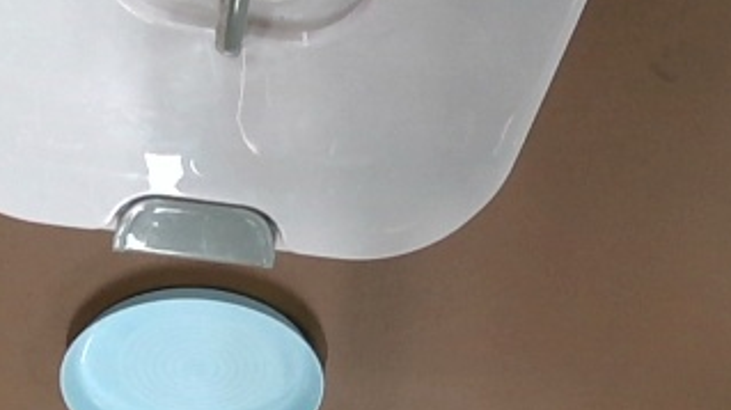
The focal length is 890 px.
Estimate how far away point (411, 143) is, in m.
0.342
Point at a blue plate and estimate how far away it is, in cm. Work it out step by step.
Pixel: (182, 363)
Endpoints: (63, 364), (322, 368)
Apparent size = √((322 − 63)² + (368 − 364)²) = 259 px
True size ≈ 18.3 cm
Distance from the camera = focal length × true size ÷ apparent size = 890 × 18.3 ÷ 259 = 62.9 cm
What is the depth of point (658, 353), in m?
0.693
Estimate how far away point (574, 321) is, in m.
0.657
